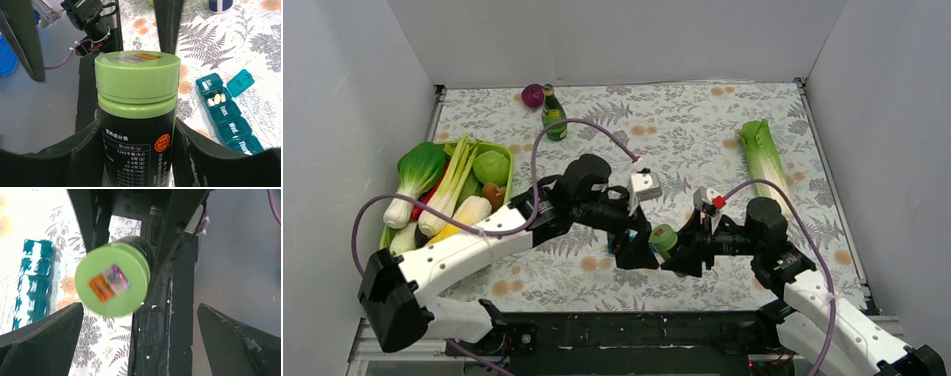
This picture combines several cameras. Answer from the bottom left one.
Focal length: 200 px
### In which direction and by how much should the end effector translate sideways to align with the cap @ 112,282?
1.8 cm left or so.

